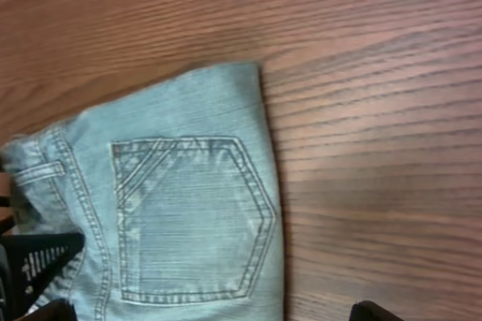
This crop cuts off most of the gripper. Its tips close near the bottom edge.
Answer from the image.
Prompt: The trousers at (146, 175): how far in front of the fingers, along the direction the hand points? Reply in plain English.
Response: The axial distance from the jaws to the trousers at (146, 175) is 19.0 cm.

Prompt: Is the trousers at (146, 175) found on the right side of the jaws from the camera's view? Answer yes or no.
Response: no

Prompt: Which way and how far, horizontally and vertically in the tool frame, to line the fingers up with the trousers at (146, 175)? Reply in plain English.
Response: The in-plane displacement from the gripper axis to the trousers at (146, 175) amounts to 5.4 cm to the left and 3.4 cm down.

